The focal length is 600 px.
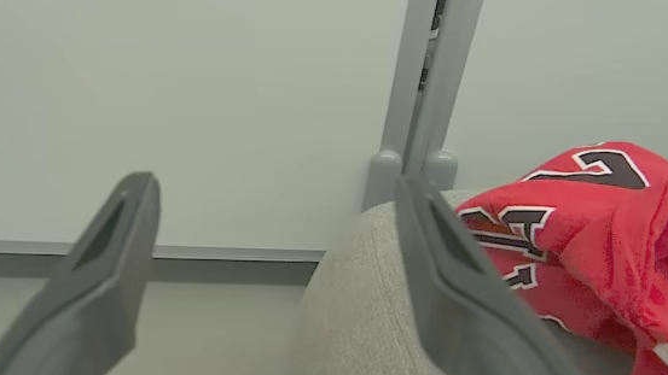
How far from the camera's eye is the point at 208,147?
2.285 feet

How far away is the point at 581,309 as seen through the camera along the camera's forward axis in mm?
300

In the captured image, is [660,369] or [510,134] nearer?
[660,369]

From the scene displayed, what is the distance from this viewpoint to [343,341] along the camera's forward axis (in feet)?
1.28

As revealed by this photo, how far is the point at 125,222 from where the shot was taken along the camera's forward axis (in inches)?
3.59

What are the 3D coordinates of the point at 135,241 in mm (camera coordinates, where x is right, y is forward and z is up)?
(-31, 91, -9)

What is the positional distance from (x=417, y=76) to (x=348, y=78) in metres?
0.08

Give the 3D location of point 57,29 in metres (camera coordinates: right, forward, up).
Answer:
(-0.294, 0.592, 0.169)

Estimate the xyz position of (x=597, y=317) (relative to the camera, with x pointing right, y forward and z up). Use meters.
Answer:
(0.120, 0.295, -0.059)

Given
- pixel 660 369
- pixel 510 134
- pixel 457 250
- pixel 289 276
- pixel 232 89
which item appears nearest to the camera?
pixel 457 250

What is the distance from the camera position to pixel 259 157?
2.346 ft

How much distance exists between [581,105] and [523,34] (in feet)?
0.41

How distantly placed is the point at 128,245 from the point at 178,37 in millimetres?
577

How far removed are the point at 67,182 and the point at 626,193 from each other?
2.002 ft

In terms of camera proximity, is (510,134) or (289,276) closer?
(510,134)

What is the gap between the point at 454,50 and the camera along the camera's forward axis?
68.8 centimetres

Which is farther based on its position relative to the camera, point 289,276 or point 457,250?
point 289,276

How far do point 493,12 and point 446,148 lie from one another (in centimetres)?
17.2

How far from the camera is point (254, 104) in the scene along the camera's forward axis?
0.68 m

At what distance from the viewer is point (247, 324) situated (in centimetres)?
77.2

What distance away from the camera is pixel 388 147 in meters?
0.74

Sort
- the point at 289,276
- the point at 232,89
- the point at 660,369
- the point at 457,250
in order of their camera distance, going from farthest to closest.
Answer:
the point at 289,276
the point at 232,89
the point at 660,369
the point at 457,250

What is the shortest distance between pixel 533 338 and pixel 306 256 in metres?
0.73
